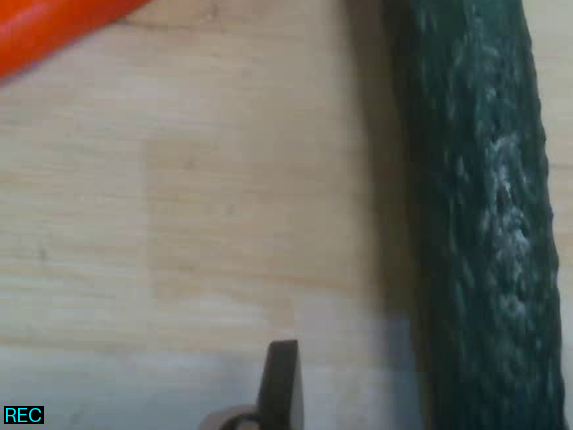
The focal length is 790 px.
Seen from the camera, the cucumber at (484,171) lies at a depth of 19.7 centimeters.
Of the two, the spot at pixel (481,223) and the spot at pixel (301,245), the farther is the spot at pixel (301,245).
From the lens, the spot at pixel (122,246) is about 23.5 centimeters away.
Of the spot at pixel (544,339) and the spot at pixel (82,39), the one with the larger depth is the spot at pixel (82,39).
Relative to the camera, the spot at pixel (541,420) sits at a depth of 19.1 centimeters.
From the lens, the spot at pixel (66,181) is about 23.8 centimeters away.
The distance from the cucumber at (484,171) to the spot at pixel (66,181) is 12.1 centimeters.
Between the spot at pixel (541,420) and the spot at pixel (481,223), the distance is 5.0 centimeters.
